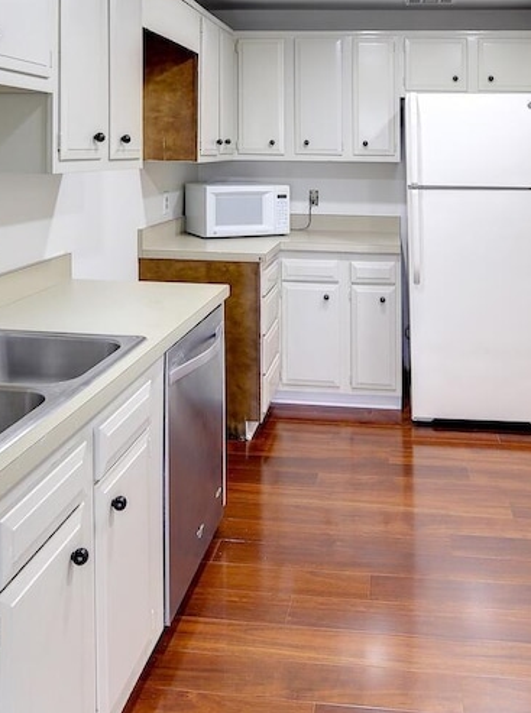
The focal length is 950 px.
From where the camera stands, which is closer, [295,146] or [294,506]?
[294,506]

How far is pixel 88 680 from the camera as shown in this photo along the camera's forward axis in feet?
6.35

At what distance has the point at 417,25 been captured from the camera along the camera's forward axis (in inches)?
223

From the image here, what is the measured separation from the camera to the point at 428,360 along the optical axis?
16.5 ft

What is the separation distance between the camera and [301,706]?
2451 mm

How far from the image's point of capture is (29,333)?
2.43 meters

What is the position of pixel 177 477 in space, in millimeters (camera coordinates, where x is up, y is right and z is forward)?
(-344, -252, 2714)

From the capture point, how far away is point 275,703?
246 centimetres

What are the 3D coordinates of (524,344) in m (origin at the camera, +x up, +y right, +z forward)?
(0.06, 1.32, 4.97)

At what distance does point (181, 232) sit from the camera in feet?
17.5

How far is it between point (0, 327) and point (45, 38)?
2.53ft

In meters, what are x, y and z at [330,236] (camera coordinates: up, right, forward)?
(0.72, 0.39, 5.66)

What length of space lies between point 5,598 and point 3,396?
55 cm

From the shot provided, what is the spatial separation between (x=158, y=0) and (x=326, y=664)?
250 cm

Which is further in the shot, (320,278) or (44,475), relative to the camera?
(320,278)

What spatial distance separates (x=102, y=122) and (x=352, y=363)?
8.61ft

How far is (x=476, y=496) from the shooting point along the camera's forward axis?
4009mm

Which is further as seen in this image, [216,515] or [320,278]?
[320,278]

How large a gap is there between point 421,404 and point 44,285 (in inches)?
96.8

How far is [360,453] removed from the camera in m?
4.56

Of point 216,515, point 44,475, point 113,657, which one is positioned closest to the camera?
point 44,475

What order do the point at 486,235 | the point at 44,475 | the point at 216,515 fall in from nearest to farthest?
the point at 44,475
the point at 216,515
the point at 486,235

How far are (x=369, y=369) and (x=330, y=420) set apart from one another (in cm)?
36
